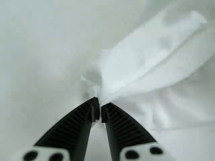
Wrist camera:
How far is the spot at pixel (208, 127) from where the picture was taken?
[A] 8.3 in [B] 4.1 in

[A] 8.3 in

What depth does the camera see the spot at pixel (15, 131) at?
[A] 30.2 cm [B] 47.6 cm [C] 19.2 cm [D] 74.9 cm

[A] 30.2 cm

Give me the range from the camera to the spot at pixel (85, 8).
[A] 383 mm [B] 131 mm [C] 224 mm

[C] 224 mm

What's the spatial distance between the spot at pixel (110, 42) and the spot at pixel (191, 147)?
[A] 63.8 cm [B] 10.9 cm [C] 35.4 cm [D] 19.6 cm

[D] 19.6 cm

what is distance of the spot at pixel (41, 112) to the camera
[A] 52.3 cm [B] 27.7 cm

[B] 27.7 cm

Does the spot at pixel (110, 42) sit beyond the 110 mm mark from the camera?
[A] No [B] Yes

[B] Yes

